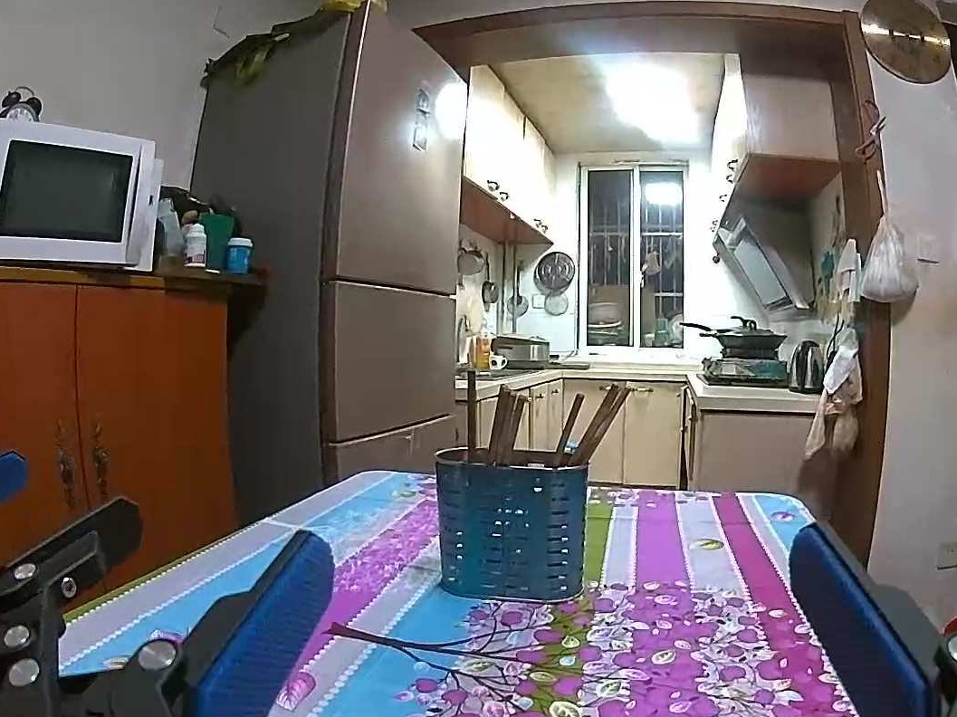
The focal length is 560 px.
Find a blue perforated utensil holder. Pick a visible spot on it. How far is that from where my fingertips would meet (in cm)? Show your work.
Where the fingertips would meet: pixel (567, 533), depth ≈ 12.9 cm
Blue perforated utensil holder: pixel (511, 523), depth ≈ 51.5 cm
Ahead = object depth - fingertip depth = 51.5 - 12.9 = 38.6 cm
Right of the fingertips ≈ -4.9 cm
Down from the fingertips ≈ 10.0 cm
Straight-line distance = √(ahead² + right² + down²) = √(38.6² + (-4.9)² + 10.0²) = 40.2 cm
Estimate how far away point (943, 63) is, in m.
1.34
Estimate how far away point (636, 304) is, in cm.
394.8
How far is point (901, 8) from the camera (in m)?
1.33
